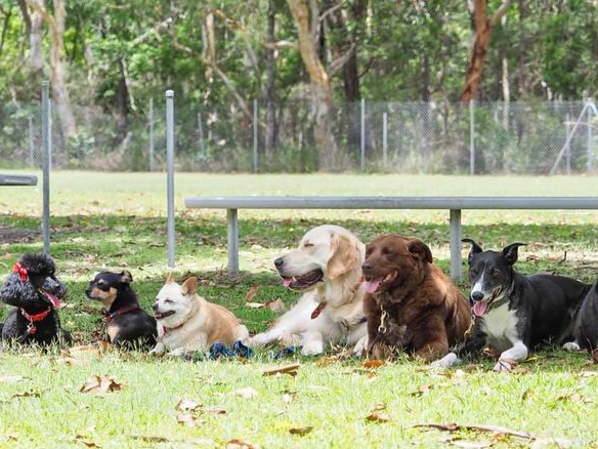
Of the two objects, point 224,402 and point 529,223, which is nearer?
point 224,402

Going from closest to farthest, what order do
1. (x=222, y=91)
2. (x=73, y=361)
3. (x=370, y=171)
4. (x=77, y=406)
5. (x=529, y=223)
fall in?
(x=77, y=406) → (x=73, y=361) → (x=529, y=223) → (x=370, y=171) → (x=222, y=91)

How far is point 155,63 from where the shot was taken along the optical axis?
50.1m

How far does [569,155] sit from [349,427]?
107 ft

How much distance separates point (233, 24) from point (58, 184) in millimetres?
13900

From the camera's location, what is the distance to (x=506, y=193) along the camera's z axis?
89.3ft

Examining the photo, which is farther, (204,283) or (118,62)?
(118,62)

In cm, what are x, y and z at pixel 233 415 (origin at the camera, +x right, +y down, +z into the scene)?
(-28, 81, 581)

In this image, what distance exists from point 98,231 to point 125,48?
34.3m

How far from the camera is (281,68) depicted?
167 feet

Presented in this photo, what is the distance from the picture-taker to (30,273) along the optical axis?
314 inches

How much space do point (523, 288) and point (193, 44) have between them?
42.8 metres

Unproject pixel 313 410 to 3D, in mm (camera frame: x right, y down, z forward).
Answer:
(65, 806, 5896)

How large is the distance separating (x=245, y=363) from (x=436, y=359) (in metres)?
1.06

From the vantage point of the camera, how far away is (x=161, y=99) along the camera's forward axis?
49040mm

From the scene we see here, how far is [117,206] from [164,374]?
608 inches

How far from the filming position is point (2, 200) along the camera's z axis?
23505 mm

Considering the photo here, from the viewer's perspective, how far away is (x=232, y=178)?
35322mm

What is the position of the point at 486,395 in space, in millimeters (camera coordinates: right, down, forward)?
(873, 793, 6272)

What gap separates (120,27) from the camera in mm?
52363

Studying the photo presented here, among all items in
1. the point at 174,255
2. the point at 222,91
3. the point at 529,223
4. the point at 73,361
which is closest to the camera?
the point at 73,361

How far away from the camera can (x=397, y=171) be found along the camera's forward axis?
3852cm

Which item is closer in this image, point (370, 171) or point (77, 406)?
point (77, 406)
